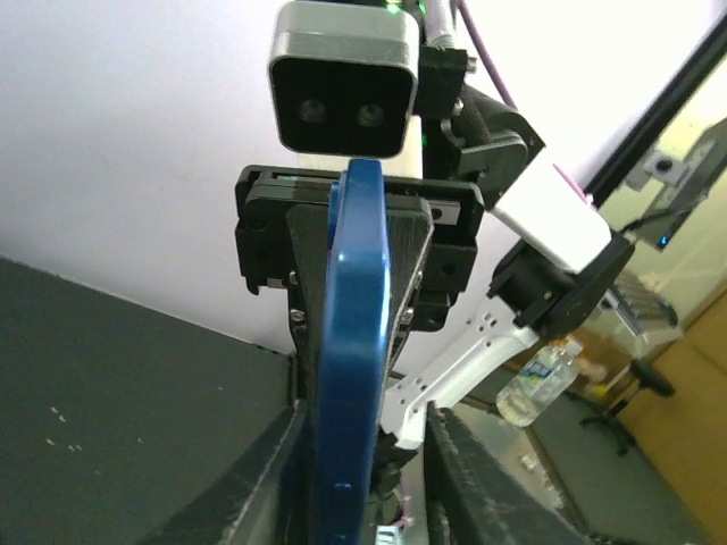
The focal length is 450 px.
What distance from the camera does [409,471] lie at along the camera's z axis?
69.1 cm

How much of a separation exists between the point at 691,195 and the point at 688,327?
312.2 centimetres

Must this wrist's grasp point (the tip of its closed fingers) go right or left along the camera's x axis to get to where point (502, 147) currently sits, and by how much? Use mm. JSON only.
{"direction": "right", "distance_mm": 79}

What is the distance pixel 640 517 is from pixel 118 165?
288.3cm

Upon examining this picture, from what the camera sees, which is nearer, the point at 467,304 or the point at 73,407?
the point at 73,407

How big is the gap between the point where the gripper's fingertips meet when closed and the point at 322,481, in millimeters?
31

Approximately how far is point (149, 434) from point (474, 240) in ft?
1.588

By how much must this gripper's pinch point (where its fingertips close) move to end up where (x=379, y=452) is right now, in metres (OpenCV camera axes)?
(0.016, 0.161, 0.395)

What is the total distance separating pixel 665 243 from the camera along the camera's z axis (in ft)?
1.911

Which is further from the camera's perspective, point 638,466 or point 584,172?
point 638,466

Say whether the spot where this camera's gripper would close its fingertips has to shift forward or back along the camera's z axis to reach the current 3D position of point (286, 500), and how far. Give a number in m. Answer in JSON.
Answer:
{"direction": "back", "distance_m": 0.018}

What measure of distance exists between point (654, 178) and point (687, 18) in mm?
226

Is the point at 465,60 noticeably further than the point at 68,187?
No

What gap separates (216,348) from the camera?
69.4cm

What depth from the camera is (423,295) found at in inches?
8.05

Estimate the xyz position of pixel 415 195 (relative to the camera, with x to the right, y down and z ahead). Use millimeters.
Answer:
(21, -33, 184)

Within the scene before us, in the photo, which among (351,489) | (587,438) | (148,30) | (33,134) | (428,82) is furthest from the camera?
(587,438)

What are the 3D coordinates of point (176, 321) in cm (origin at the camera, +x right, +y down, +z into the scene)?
(-29.3, 7.2, 69.3)

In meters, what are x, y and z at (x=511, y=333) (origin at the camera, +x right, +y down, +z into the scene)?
(0.152, 0.060, 0.462)

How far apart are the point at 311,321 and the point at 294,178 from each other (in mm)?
67

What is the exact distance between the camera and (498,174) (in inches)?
10.55

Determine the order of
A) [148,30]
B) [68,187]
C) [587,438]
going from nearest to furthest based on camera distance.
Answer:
[148,30] → [68,187] → [587,438]

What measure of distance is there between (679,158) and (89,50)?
858 millimetres

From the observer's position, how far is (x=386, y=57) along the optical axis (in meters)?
0.123

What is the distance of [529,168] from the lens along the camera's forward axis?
0.303 meters

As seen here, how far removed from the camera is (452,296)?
0.696ft

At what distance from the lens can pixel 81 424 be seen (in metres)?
0.485
